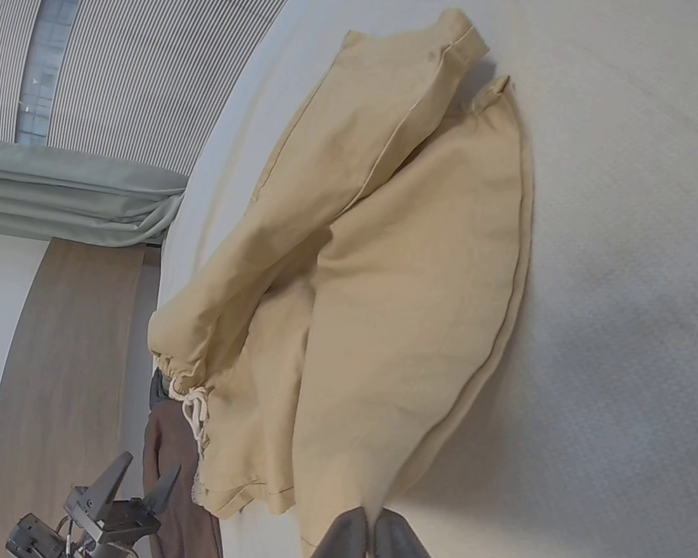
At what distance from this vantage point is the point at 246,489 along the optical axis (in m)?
0.25

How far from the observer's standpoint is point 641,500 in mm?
60

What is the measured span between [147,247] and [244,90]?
2.704ft

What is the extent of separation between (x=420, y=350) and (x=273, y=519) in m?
0.20

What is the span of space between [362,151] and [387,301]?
7.7cm

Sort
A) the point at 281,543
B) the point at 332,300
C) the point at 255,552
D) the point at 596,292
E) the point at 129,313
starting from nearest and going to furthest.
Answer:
the point at 596,292
the point at 332,300
the point at 281,543
the point at 255,552
the point at 129,313

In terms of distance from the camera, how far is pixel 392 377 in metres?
0.13

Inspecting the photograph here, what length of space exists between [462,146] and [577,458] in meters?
0.14

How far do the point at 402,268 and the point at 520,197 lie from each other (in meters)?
0.06

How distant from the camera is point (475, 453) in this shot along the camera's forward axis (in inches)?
4.33

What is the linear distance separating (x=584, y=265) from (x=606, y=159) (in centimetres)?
4.1

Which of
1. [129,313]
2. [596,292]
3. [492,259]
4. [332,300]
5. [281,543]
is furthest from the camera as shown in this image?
[129,313]

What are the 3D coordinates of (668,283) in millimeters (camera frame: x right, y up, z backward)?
(95, 3, -73)

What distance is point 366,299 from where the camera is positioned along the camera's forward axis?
0.518ft

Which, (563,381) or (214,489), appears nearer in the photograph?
(563,381)

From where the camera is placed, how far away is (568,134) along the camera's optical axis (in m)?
0.11

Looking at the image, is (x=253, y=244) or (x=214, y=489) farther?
(x=214, y=489)

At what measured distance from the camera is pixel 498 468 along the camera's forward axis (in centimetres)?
10.0

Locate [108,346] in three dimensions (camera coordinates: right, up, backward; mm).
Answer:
(-783, -187, -920)

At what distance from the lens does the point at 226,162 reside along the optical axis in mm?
608

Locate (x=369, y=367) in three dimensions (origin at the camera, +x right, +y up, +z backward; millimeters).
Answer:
(9, -37, -137)

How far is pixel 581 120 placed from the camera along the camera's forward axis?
10.7 centimetres

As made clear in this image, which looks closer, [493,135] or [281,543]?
[493,135]
